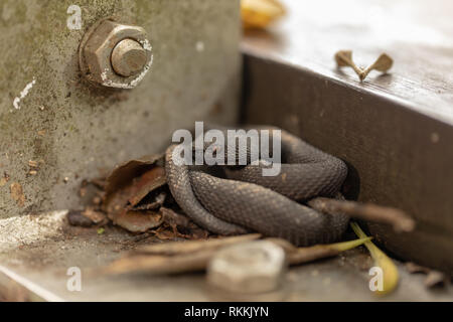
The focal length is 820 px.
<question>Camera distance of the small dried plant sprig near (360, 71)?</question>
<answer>367 millimeters</answer>
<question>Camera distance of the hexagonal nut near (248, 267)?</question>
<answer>293 millimeters</answer>
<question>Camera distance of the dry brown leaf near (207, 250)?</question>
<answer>311 millimeters</answer>
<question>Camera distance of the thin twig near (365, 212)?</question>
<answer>297 millimeters</answer>
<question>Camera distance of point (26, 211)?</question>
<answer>355 millimeters</answer>
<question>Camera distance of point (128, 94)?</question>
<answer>384 millimeters</answer>
